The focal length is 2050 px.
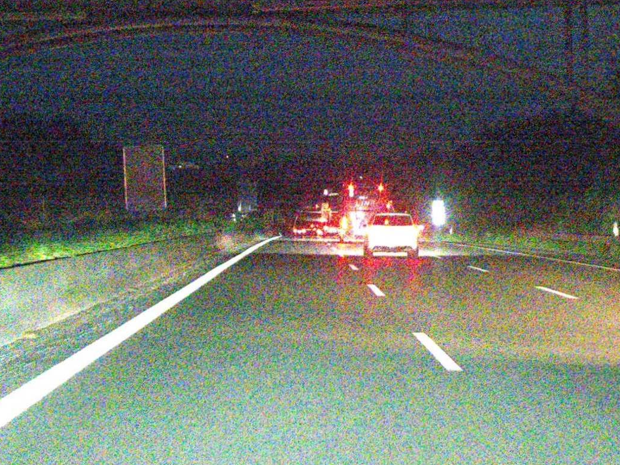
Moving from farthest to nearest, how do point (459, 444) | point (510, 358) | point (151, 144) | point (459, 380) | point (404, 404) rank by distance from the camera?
1. point (151, 144)
2. point (510, 358)
3. point (459, 380)
4. point (404, 404)
5. point (459, 444)

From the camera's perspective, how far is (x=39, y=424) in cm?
1440

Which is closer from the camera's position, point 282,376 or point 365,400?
point 365,400

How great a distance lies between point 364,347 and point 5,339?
12.9ft

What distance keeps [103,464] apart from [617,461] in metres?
3.13

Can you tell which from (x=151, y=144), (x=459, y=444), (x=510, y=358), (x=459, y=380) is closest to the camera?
(x=459, y=444)

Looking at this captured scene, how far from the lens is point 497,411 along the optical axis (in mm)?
15554

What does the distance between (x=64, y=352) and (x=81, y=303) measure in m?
7.51

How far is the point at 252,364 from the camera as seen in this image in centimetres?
1976

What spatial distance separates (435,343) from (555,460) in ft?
35.5

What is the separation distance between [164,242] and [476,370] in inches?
1062

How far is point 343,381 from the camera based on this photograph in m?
18.2

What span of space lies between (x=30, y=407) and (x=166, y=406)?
1.04m

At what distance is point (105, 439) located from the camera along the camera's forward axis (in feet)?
44.2

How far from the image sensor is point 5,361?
2005 cm

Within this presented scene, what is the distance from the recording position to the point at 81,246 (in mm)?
31069

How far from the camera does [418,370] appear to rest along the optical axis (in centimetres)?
1943

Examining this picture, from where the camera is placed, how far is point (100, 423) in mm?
14506

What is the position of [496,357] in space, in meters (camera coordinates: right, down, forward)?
(1.93, 1.29, 21.21)

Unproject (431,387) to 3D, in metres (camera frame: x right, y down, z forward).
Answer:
(1.04, 1.32, 17.53)

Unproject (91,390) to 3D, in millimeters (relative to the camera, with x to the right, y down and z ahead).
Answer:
(-1812, 1301, 17030)

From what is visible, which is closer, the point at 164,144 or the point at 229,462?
the point at 229,462

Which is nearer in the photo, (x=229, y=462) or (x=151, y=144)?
(x=229, y=462)
